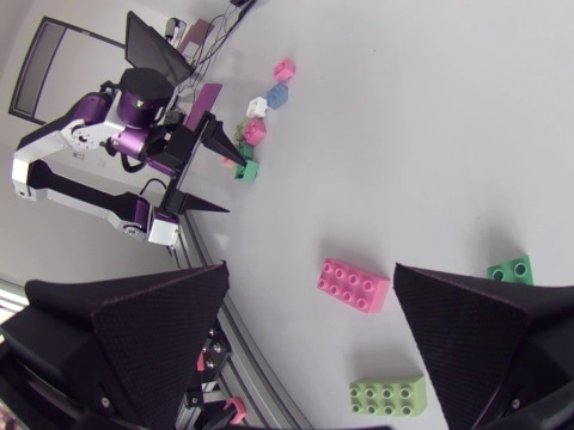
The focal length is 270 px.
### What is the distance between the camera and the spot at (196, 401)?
0.317 m

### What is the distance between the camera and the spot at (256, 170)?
0.417 m

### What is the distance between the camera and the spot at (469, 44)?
0.184 m

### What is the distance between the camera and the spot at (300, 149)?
0.349 m

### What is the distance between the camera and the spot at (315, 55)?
0.382 m

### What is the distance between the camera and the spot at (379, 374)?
0.199 m

